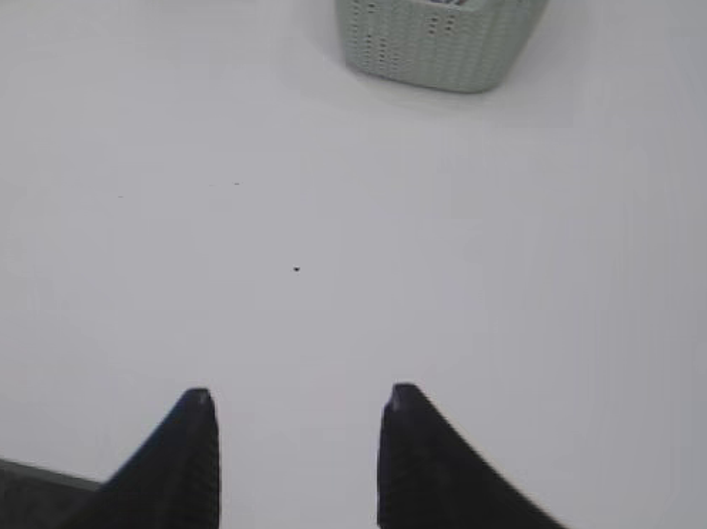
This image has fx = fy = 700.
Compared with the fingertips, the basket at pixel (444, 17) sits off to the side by 10.3 centimetres right.
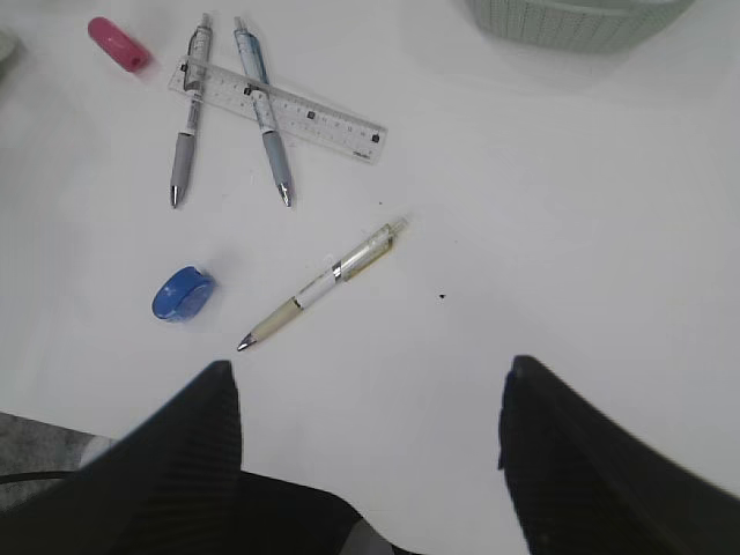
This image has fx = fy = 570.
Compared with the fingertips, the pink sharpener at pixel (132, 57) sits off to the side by 16.5 centimetres left.
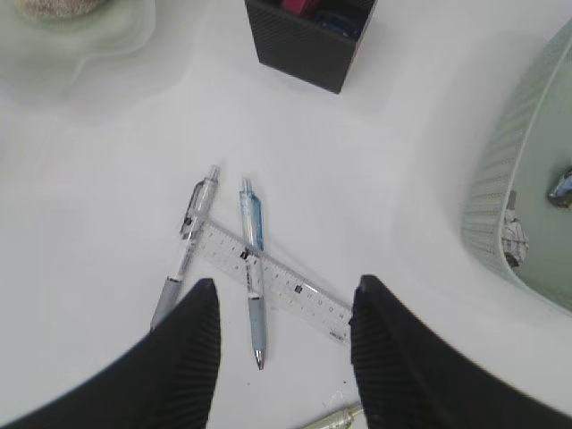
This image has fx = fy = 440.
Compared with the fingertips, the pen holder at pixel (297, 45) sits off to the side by 1.3 centimetres right.
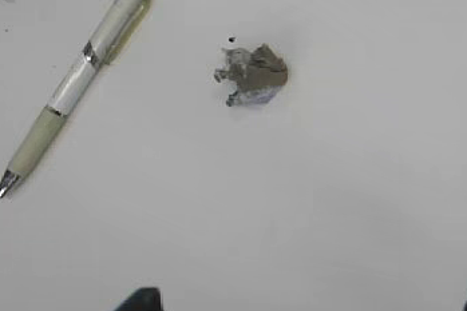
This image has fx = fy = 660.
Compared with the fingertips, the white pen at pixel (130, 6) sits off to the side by 9.2 centimetres left.
